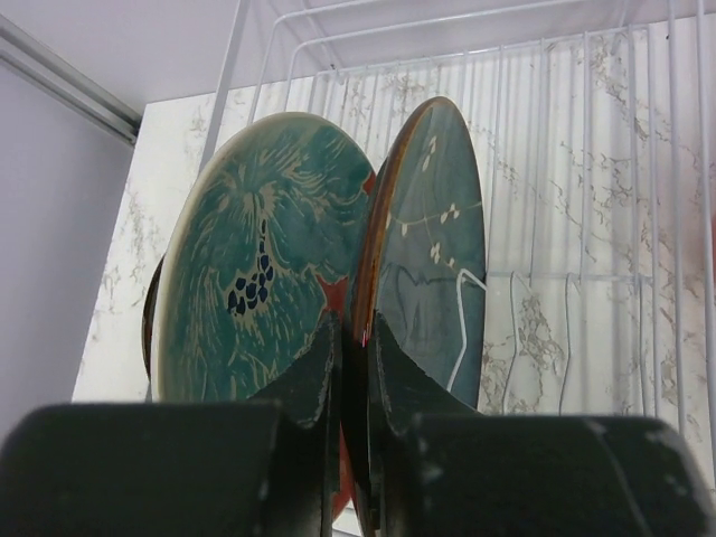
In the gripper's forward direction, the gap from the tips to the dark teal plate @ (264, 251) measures 57 millimetres.
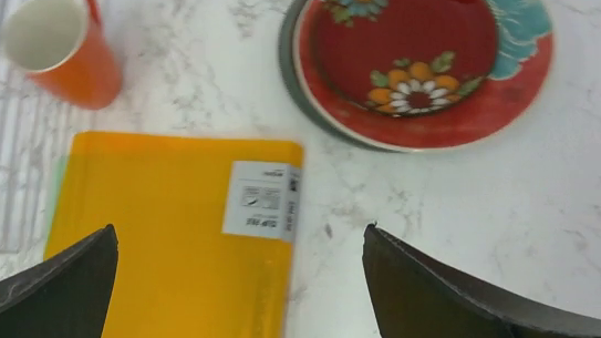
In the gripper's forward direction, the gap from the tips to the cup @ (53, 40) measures 300 millimetres.
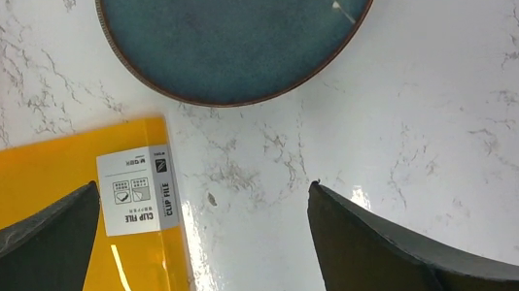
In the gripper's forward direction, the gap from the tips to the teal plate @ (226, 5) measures 196 millimetres.
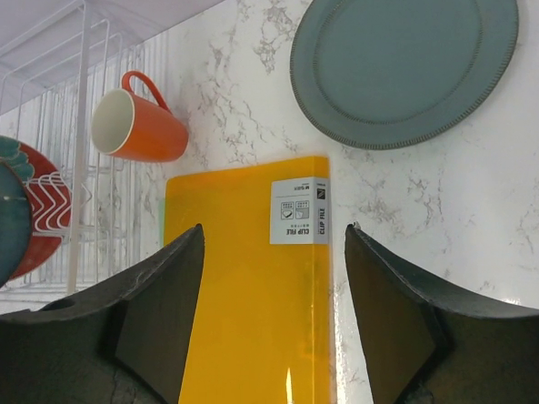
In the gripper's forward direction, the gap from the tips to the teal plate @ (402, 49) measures 257 millimetres.
